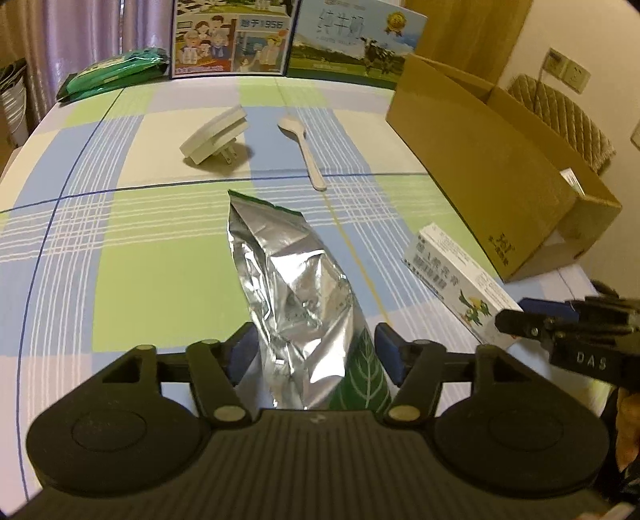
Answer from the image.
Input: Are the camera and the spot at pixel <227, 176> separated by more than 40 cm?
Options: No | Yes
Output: No
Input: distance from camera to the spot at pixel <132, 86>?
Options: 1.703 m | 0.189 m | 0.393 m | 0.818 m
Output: 0.393 m
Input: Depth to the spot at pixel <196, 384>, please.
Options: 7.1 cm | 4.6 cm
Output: 7.1 cm
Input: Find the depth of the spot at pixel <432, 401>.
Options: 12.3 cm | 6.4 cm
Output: 6.4 cm
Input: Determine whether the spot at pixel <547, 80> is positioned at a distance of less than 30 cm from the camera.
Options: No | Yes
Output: No
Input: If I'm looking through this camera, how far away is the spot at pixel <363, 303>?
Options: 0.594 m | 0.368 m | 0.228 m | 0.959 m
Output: 0.228 m
